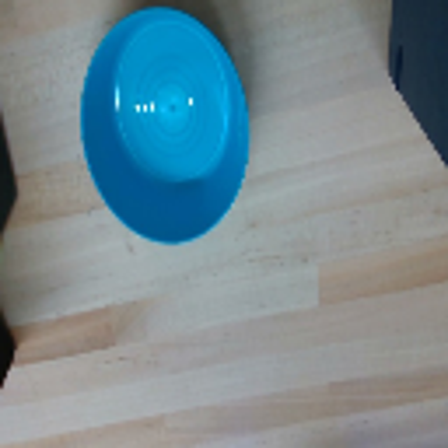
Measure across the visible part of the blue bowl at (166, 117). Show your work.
Real size ≈ 12.1 cm
Edge pixels: (82, 126), (246, 126)
Size in pixels = 246 - 82 = 164 px
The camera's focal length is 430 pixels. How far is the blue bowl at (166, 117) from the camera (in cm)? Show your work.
Depth = focal length · real size / size in pixels = 430 · 12.1 / 164 = 31.7 cm
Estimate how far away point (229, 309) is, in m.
0.40
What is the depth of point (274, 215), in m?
0.37
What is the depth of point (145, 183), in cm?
34.5
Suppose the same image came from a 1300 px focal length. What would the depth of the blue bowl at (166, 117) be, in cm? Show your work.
Depth = focal length · real size / size in pixels = 1300 · 12.1 / 164 = 95.9 cm
